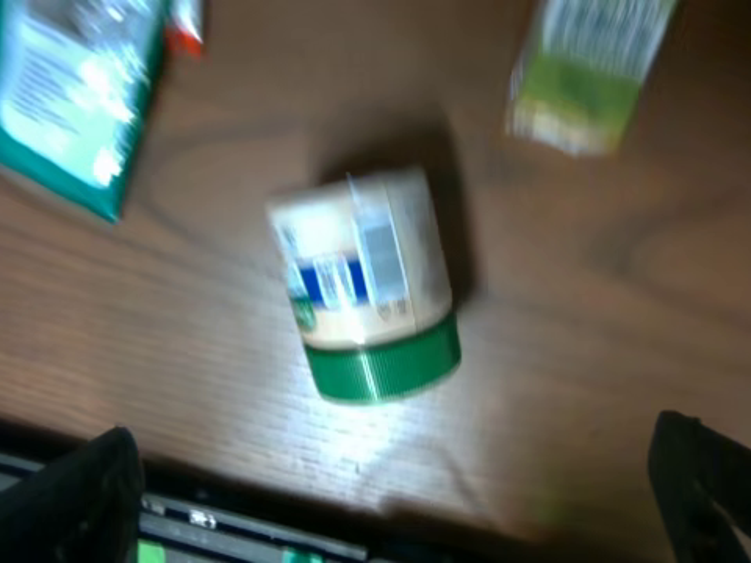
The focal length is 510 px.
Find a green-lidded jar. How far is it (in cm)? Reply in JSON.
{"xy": [359, 236], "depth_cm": 18.1}
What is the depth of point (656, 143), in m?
0.22
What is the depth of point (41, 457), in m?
0.29
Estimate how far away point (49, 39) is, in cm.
22.3
